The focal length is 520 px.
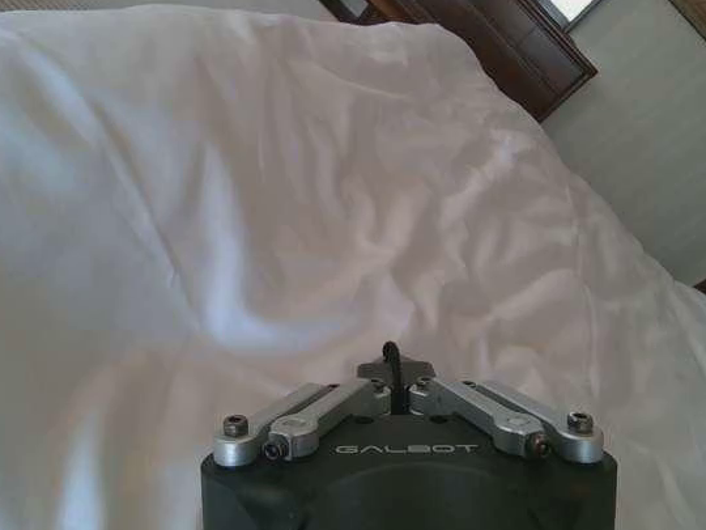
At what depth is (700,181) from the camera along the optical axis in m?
3.138

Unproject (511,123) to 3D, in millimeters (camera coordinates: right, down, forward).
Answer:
(353, -314, 1130)

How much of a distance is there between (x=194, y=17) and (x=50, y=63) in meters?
0.145

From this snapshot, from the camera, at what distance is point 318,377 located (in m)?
0.252

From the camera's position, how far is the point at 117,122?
21.4 centimetres

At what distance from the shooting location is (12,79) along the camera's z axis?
18.6cm

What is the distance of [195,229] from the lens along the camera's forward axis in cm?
24.2

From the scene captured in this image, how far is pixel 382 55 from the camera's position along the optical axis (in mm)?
657

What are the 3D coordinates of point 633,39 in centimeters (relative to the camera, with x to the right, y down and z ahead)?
(164.9, -132.2, 294.7)

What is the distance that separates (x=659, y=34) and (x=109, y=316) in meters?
3.547

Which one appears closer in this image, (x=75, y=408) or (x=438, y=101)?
(x=75, y=408)

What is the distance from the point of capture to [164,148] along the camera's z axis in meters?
0.232

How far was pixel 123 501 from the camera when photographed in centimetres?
17.0

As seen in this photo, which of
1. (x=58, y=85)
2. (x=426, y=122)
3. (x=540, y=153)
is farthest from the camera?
(x=540, y=153)

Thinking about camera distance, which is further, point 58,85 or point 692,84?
point 692,84

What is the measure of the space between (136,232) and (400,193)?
11.31 inches

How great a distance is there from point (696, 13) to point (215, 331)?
11.633ft

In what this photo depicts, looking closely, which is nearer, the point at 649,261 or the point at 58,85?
the point at 58,85

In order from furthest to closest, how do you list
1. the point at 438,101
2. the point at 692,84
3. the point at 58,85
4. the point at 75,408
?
the point at 692,84 > the point at 438,101 > the point at 58,85 > the point at 75,408

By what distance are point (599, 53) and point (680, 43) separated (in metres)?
0.430

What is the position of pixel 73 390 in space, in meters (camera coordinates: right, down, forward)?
(-0.096, 0.043, 0.180)

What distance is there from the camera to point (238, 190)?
26.7 cm

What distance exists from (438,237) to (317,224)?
0.552 ft
